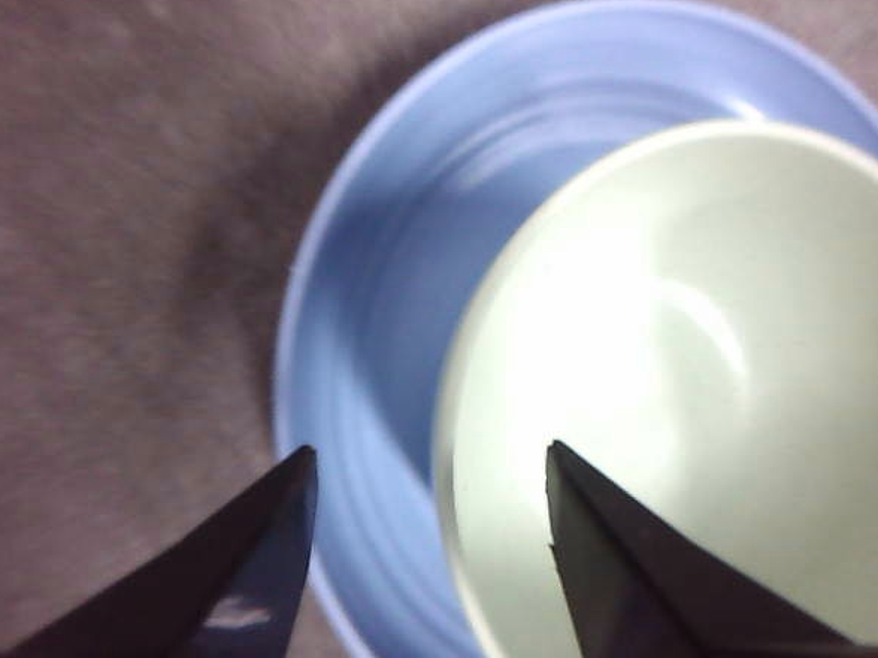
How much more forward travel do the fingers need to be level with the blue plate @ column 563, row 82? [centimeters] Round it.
8
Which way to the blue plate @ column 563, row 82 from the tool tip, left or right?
right
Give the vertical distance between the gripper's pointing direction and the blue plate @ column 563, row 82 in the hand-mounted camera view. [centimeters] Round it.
up: 6
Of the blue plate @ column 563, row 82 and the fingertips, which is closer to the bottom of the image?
the fingertips
